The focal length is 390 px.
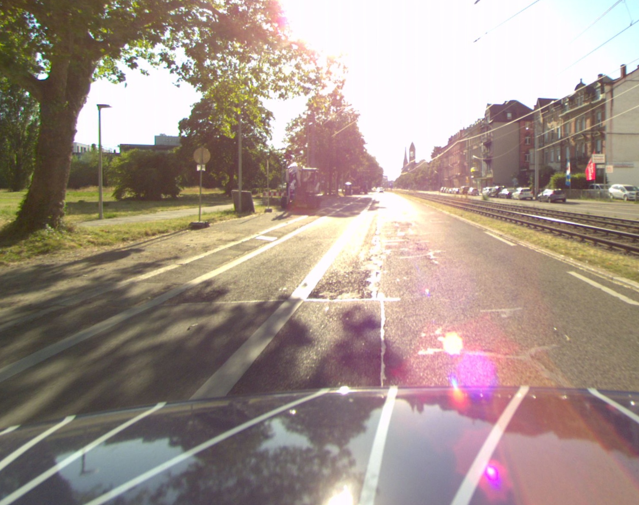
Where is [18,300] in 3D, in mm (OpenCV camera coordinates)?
(-4337, 626, 6946)

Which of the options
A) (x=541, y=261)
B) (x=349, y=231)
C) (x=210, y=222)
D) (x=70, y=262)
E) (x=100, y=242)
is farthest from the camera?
(x=210, y=222)

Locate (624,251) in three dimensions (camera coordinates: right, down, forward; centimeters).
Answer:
(709, 6, 792)

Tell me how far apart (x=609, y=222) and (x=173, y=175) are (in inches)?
1417

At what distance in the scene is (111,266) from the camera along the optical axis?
367 inches

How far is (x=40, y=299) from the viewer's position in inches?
274

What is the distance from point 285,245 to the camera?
12187 millimetres

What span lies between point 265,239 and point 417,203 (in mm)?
18964

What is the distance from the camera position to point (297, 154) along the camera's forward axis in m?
53.5

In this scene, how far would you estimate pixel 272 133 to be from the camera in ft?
178

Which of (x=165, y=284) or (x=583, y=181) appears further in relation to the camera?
(x=583, y=181)

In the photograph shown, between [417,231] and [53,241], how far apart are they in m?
10.0

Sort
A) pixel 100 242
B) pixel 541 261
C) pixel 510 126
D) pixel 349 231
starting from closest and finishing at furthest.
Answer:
pixel 541 261
pixel 100 242
pixel 349 231
pixel 510 126

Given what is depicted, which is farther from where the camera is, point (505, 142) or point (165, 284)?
point (505, 142)

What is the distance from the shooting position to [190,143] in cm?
5320

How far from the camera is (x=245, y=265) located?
9.45 m

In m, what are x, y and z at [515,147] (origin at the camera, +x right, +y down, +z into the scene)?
(39.86, -20.93, 70.81)

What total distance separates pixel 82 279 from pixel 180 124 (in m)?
46.6

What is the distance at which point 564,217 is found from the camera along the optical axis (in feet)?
53.6

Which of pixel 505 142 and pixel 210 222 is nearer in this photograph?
pixel 210 222

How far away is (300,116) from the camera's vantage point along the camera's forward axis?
52080 mm

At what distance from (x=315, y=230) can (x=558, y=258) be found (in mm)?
9846

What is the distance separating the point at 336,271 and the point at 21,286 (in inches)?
205
